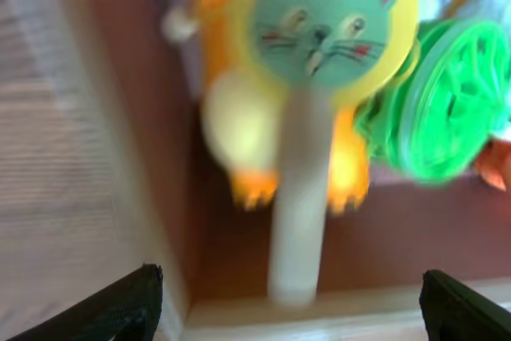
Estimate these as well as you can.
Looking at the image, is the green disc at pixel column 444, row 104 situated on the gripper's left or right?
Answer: right
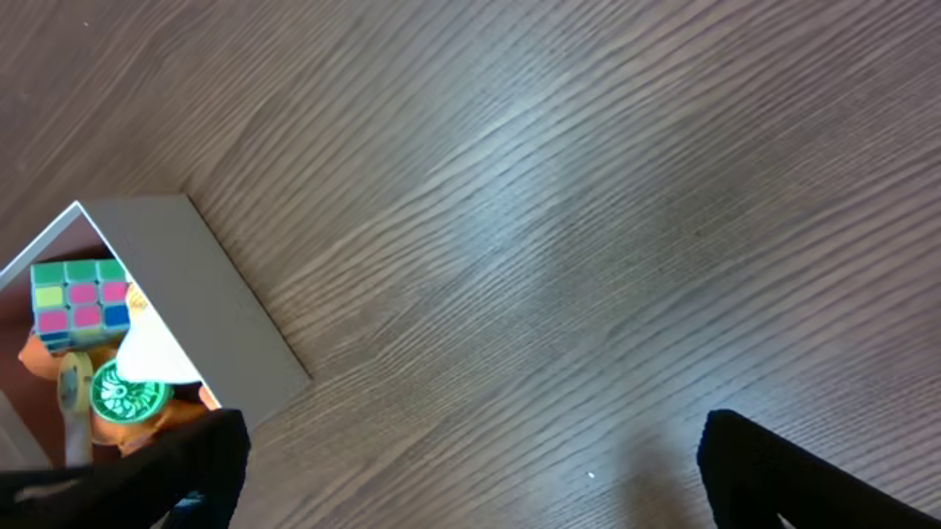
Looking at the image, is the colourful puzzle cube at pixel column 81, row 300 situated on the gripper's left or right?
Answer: left
